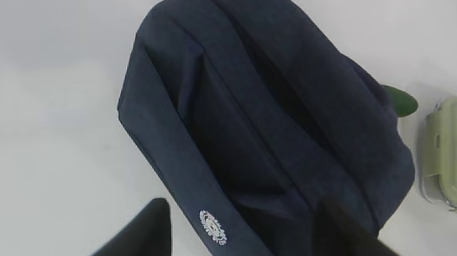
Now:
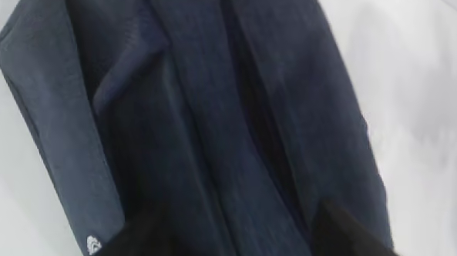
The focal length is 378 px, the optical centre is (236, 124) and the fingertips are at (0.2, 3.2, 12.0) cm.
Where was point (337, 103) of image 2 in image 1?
[329, 63]
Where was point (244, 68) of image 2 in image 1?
[261, 60]
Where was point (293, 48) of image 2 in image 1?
[290, 39]
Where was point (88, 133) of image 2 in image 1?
[180, 133]
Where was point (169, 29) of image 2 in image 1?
[201, 42]
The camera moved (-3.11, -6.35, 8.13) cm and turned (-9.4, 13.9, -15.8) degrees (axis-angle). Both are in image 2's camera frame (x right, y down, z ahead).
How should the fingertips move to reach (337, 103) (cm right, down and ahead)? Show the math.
Same point in image 1: (329, 63)
Lens distortion: small
Without the rotation = (329, 63) rotated by (9.4, -13.9, 15.8) degrees = (260, 16)
Parallax in y = 16 - 103 = -87 px
Pixels from centre = 16 - 124 = -108 px
Depth = (focal length * move down - pixels from centre * move ahead) / parallax = (378 * (-6.35) - (-108) * 8.13) / (-87) = (-2400.3 - (-878.04)) / (-87) = -1522.26 / (-87) = 17.5 cm
Right of the camera = (x - centre x) * depth / focal length = (337 - 236) * 17.5 / 378 = 4.7 cm
Down from the camera = (y - centre y) * depth / focal length = (103 - 124) * 17.5 / 378 = -1.0 cm
From the fingertips = (right, down, depth) - fingertips = (4.7, -1.0, 17.5) - (0.2, 3.2, 12.0) = (4.5, -4.2, 5.5) cm
Between the fingers? no
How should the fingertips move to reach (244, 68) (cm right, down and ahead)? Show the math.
Same point in image 1: (261, 60)
Lens distortion: small
Without the rotation = (261, 60) rotated by (9.4, -13.9, 15.8) degrees = (195, -10)
Parallax in y = -10 - 68 = -78 px
Pixels from centre = -10 - 124 = -134 px
Depth = (focal length * move down - pixels from centre * move ahead) / parallax = (378 * (-6.35) - (-134) * 8.13) / (-78) = (-2400.3 - (-1089.42)) / (-78) = -1310.88 / (-78) = 16.8 cm
Right of the camera = (x - centre x) * depth / focal length = (244 - 236) * 16.8 / 378 = 0.4 cm
Down from the camera = (y - centre y) * depth / focal length = (68 - 124) * 16.8 / 378 = -2.5 cm
From the fingertips = (right, down, depth) - fingertips = (0.4, -2.5, 16.8) - (0.2, 3.2, 12.0) = (0.2, -5.7, 4.8) cm
Between the fingers? no
